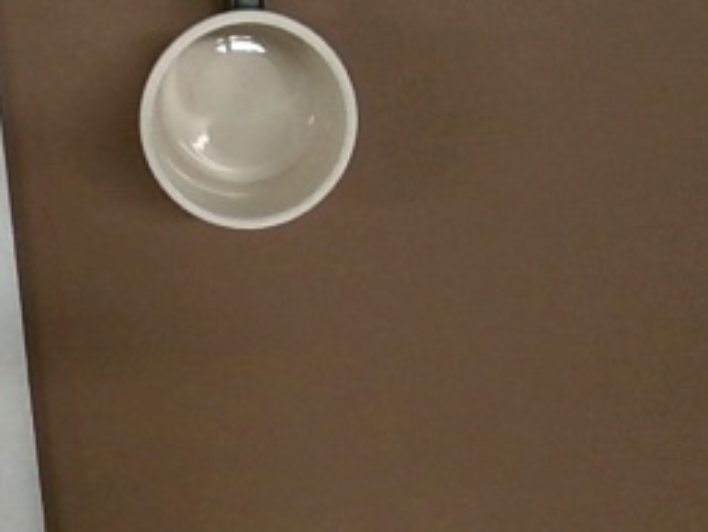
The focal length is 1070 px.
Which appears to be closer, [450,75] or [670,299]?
[450,75]

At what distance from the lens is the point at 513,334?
1.958ft

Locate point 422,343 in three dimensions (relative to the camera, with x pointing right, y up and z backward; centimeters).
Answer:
(3.5, -4.2, -59.2)

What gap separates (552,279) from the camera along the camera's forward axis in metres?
0.59

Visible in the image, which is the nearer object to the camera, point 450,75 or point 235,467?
point 450,75

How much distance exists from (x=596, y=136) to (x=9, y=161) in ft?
1.00

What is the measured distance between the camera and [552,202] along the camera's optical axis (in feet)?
1.91

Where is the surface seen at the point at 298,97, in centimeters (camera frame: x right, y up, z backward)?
(-2.9, 8.5, -54.0)

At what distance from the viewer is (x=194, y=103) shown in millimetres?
537

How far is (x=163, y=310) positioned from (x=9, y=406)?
0.332 feet

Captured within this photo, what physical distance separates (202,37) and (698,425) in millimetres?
350

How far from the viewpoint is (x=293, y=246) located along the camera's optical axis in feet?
1.87

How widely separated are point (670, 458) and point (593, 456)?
4.3cm

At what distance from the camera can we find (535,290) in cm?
59.2

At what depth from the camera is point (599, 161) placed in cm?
57.8

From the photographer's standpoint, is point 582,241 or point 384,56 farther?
point 582,241

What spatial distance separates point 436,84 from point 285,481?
0.23 m

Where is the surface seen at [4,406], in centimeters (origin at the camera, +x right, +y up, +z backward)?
(-19.1, -7.7, -56.4)

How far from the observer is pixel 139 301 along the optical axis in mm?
564

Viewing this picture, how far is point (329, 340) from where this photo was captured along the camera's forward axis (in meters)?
0.58

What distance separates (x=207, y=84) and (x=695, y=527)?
1.220 ft
